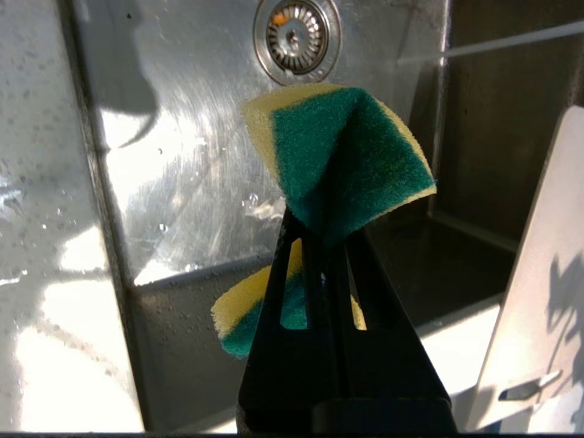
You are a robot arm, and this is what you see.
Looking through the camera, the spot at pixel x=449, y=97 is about 56.7 centimetres away.
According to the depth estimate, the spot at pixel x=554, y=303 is 47.5 centimetres from the camera.
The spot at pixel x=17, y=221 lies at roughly 18.5 centimetres from the camera.
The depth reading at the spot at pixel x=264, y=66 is 45.1 centimetres.
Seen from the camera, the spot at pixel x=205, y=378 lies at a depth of 32.8 centimetres.
